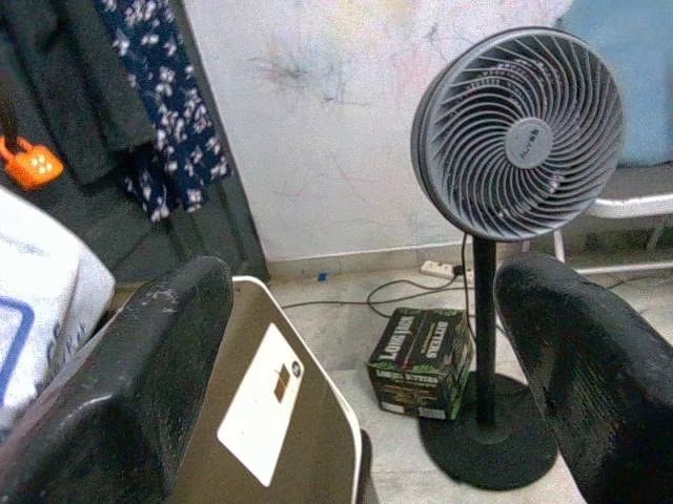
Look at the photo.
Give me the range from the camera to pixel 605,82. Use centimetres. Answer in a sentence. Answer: Pixel 605,82 sits 51.5 centimetres from the camera.
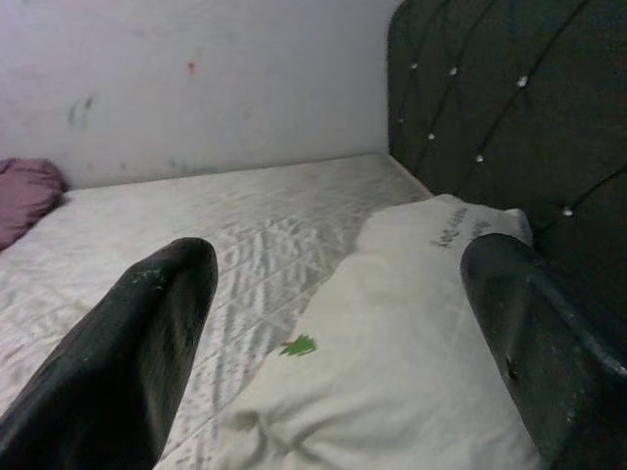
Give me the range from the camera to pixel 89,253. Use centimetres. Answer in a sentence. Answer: Pixel 89,253 sits 100.9 centimetres from the camera.
